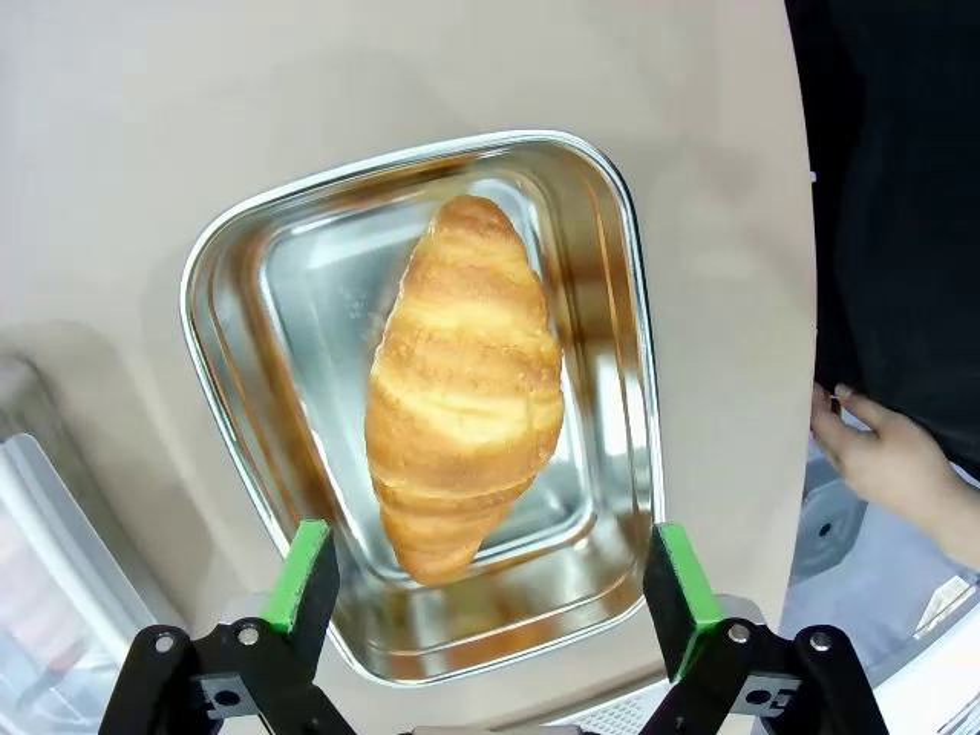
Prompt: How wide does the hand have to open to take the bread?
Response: Approx. 6.3 centimeters.

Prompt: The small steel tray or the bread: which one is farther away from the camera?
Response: The small steel tray.

